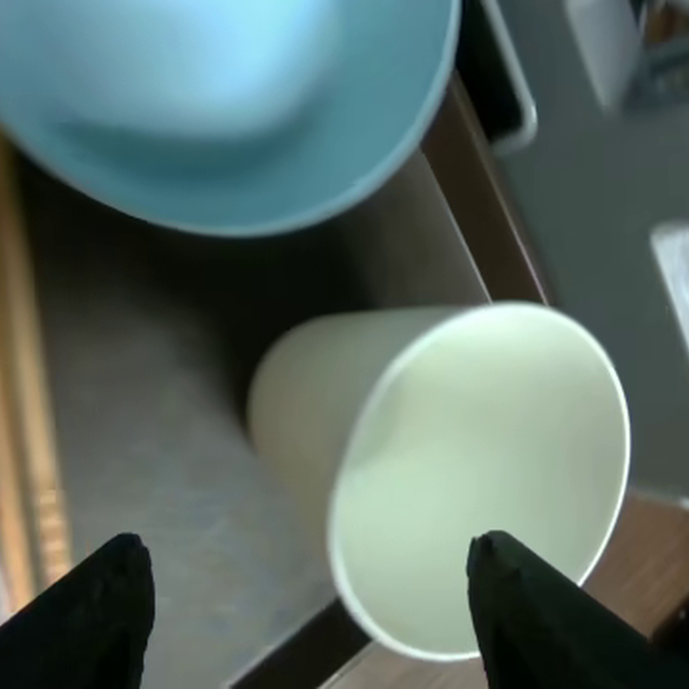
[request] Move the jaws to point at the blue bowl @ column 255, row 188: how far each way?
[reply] Left 1.2 centimeters and up 3.9 centimeters
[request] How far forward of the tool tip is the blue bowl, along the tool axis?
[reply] 8.8 centimeters
